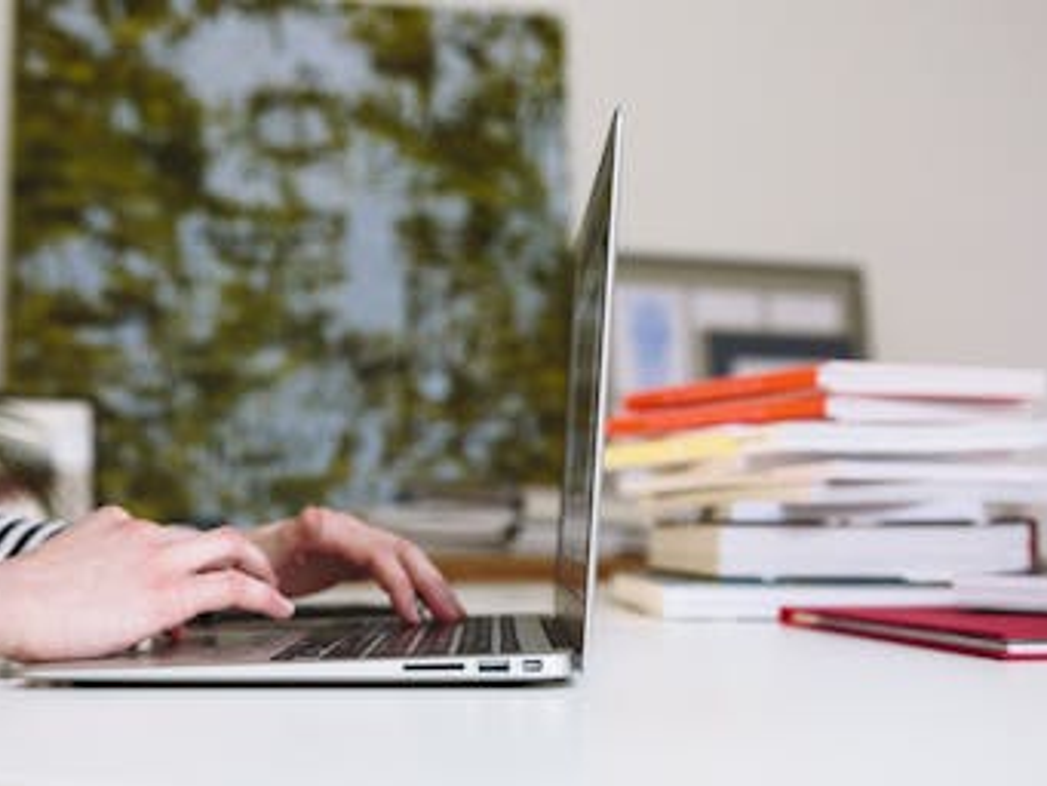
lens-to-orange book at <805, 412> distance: 102 cm
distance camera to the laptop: 83 cm
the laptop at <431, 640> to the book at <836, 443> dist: 29 cm
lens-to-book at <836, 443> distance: 101 cm
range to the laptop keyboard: 83 cm
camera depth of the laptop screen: 87 cm
